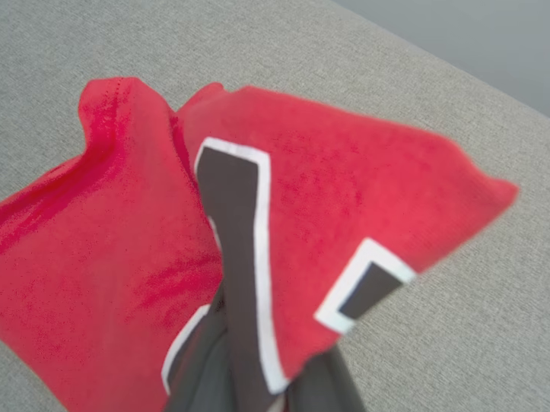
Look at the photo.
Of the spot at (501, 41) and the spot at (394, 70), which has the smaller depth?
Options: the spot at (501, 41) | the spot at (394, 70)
the spot at (394, 70)
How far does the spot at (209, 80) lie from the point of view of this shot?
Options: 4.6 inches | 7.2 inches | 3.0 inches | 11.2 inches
11.2 inches
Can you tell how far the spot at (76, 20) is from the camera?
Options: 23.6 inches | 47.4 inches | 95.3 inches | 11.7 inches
11.7 inches
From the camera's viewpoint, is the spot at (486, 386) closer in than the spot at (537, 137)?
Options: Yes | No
Yes
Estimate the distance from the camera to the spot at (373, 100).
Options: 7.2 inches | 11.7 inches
11.7 inches
